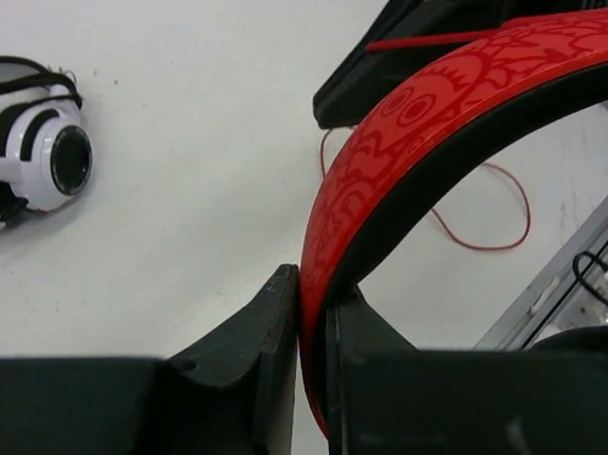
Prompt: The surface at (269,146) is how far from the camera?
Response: 21.7 inches.

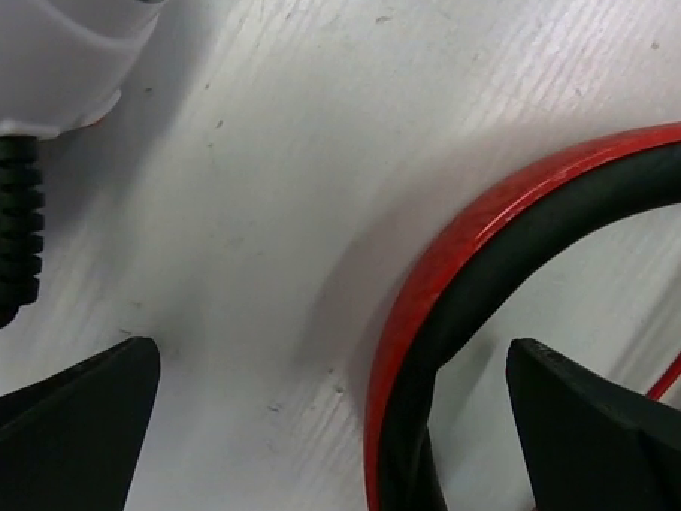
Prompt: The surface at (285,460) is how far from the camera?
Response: 6.4 inches.

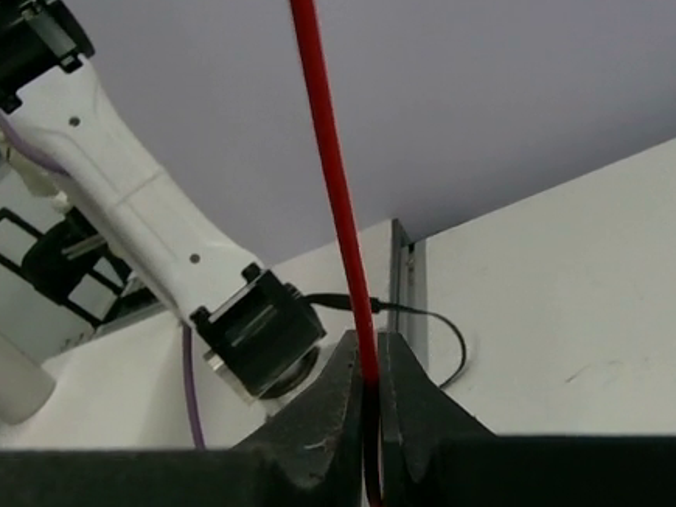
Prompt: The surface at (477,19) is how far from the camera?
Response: 23.3 inches.

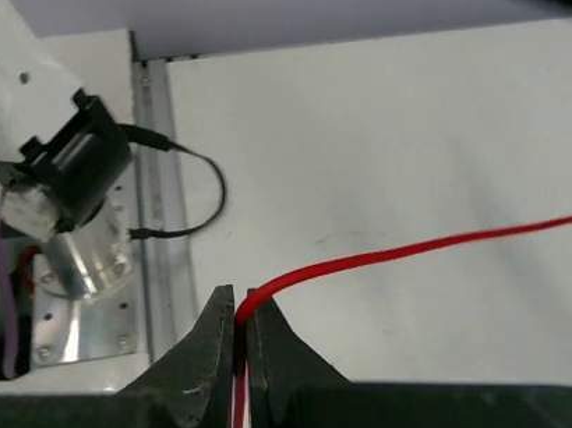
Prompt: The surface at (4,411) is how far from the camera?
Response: 1.3 inches.

